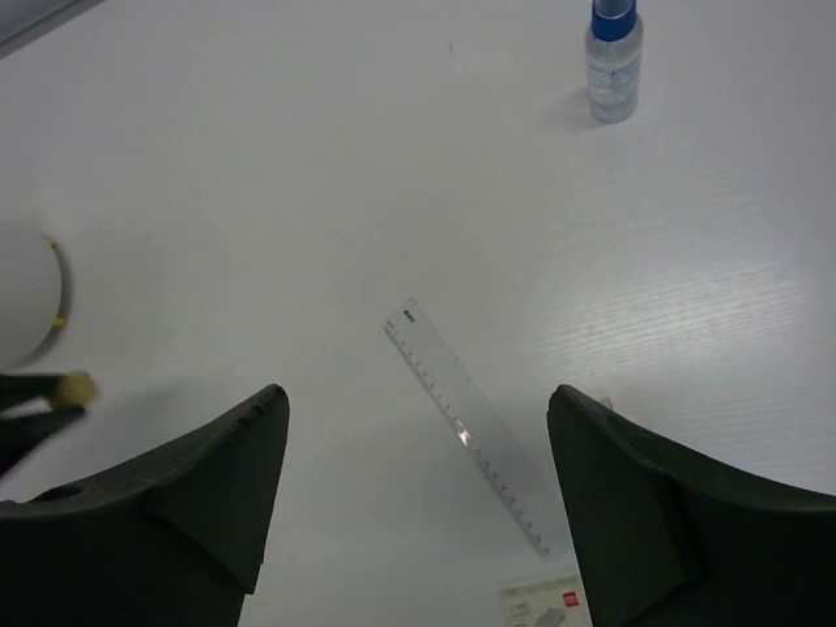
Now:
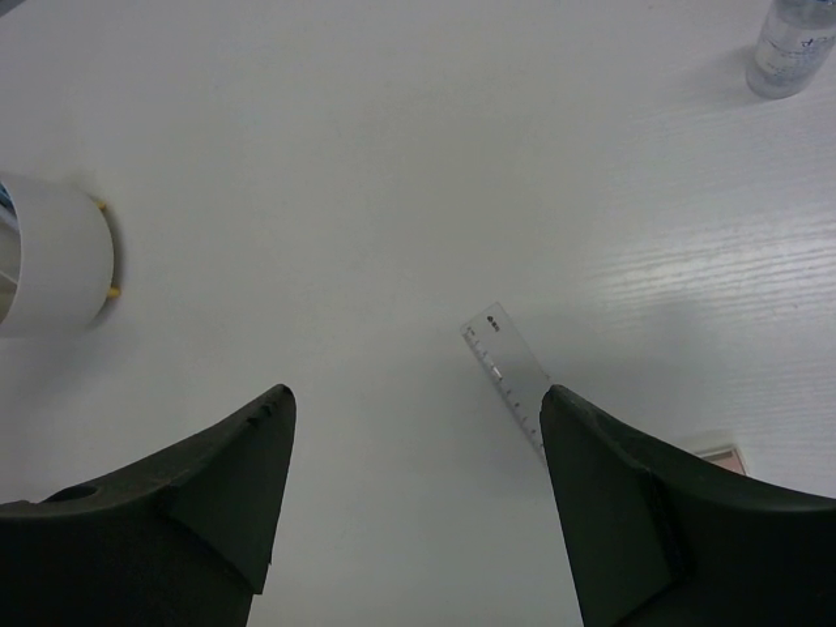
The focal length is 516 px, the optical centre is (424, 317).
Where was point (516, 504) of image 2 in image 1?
[436, 476]
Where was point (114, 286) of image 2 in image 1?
[60, 316]
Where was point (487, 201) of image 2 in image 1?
[400, 215]
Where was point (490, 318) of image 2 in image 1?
[406, 311]
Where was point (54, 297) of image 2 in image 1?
[0, 323]
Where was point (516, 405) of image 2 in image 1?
[431, 385]
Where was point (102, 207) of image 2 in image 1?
[53, 244]
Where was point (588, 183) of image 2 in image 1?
[479, 195]
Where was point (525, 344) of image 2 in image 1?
[436, 331]
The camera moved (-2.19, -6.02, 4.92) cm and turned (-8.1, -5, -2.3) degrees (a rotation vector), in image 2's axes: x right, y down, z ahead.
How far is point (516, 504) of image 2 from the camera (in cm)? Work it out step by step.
Match in image 1: (436, 476)
Lens distortion: small
Corrected for the turn = (436, 476) rotated by (8.1, 5, 2.3) degrees = (475, 401)
Shift in y = 401 - 504 = -103 px
Pixels from centre = 401 - 317 = 84 px
Depth = (focal length × move down - pixels from centre × move ahead) / shift = (516 × (-6.02) - 84 × 4.92) / (-103) = (-3106.32 - 413.28) / (-103) = -3519.6 / (-103) = 34.2 cm
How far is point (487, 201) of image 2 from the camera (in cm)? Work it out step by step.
Match in image 1: (400, 215)
Lens distortion: small
Corrected for the turn = (400, 215) rotated by (8.1, 5, 2.3) degrees = (451, 136)
Shift in y = 136 - 201 = -65 px
Pixels from centre = 136 - 317 = -181 px
Depth = (focal length × move down - pixels from centre × move ahead) / shift = (516 × (-6.02) - (-181) × 4.92) / (-65) = (-3106.32 - (-890.52)) / (-65) = -2215.8 / (-65) = 34.1 cm
